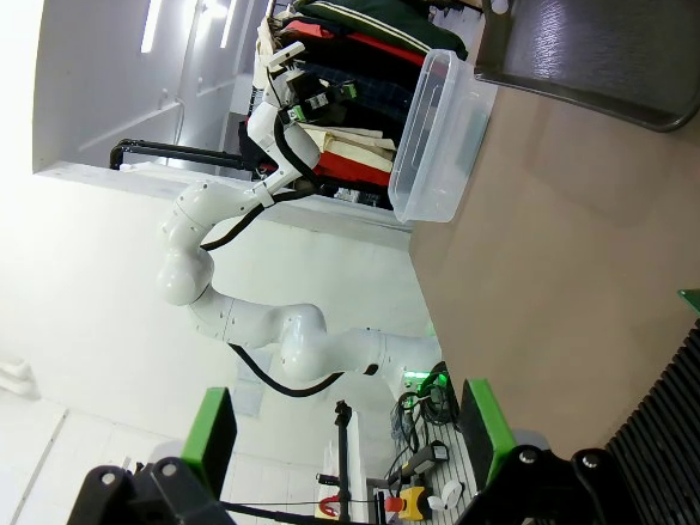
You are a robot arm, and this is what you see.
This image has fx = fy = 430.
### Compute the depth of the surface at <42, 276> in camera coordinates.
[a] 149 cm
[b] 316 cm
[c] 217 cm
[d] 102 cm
[c]

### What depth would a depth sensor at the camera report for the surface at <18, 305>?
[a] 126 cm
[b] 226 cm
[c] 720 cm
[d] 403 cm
[b]

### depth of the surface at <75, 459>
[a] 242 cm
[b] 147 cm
[a]

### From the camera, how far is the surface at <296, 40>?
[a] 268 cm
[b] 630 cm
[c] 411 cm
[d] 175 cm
[d]

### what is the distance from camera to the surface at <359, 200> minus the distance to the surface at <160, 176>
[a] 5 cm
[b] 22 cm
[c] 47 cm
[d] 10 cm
[c]

